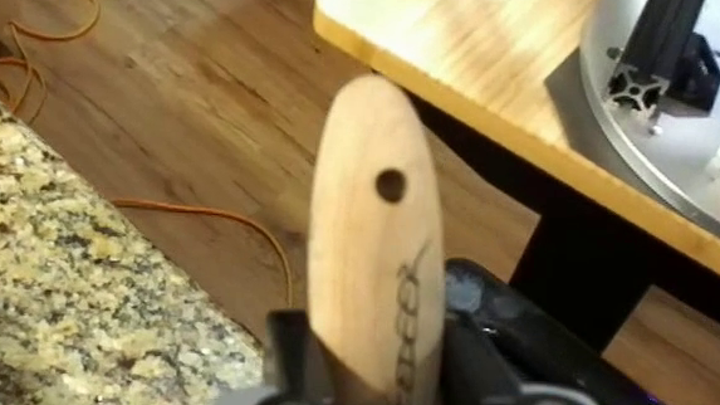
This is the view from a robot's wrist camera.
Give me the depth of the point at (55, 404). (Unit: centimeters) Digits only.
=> 37.7
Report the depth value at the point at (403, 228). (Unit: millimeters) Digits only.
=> 150
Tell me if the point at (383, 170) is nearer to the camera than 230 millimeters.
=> Yes
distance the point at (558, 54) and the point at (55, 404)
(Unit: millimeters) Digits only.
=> 326
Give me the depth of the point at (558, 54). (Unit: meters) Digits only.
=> 0.533
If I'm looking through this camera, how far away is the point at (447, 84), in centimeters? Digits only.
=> 50.6
